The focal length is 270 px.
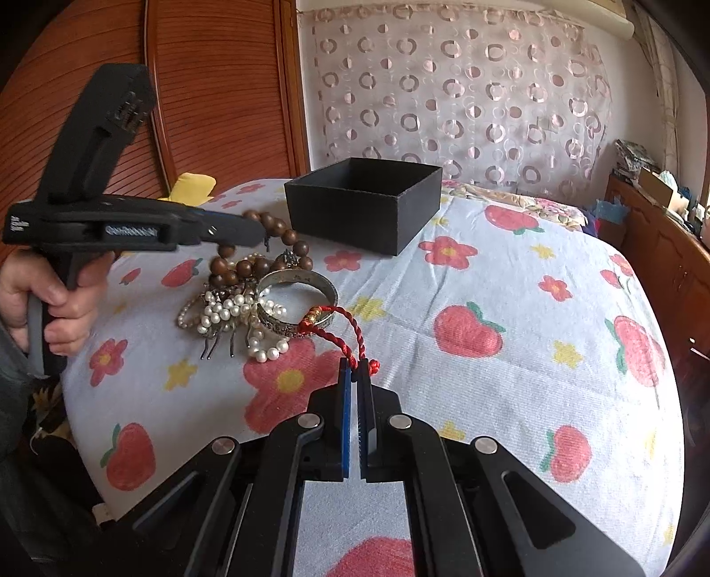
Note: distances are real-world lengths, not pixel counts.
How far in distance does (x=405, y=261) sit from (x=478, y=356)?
0.110m

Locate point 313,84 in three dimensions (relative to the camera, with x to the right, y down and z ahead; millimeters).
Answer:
(-335, -1793, 1746)

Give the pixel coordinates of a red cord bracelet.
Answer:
(346, 323)

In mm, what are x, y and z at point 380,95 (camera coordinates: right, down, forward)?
(203, -1545, 1642)

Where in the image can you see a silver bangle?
(294, 289)

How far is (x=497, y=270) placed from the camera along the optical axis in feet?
0.724

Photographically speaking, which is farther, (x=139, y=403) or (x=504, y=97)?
(x=504, y=97)

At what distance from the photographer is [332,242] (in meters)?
0.270

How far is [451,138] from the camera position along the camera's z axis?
1660 mm

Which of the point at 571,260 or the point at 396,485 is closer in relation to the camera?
the point at 396,485

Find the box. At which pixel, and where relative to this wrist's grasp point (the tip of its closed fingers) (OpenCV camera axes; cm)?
(368,204), offset (1.1, -11.6, 9.2)

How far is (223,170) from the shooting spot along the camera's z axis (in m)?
0.929

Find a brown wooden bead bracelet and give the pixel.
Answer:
[249,266]

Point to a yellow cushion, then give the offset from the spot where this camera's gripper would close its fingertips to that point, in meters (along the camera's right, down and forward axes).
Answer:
[192, 184], offset (-0.443, -0.353, 0.480)

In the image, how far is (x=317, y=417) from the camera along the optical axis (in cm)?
7.9

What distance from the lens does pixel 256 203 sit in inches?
15.19

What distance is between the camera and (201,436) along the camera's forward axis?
4.80 inches

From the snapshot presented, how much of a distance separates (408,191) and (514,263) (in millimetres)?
122

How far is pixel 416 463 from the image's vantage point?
6.0cm

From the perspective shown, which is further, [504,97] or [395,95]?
[395,95]

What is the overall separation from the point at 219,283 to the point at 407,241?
16.7 centimetres

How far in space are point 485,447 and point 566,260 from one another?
0.879 ft
